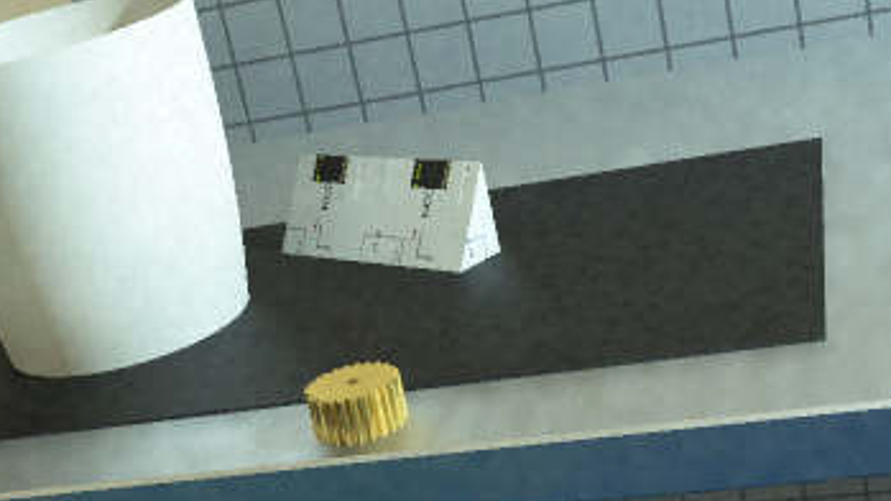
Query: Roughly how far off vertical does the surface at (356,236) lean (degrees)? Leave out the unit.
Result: 32
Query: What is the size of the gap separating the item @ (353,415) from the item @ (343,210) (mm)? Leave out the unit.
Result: 140
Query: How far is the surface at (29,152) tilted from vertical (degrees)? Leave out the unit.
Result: 1
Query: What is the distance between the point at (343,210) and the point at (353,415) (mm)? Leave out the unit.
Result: 244
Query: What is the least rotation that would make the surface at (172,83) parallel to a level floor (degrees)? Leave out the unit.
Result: 89
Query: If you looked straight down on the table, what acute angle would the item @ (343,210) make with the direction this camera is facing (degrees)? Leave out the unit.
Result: 42
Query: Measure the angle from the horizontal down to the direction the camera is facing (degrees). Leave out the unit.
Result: 17
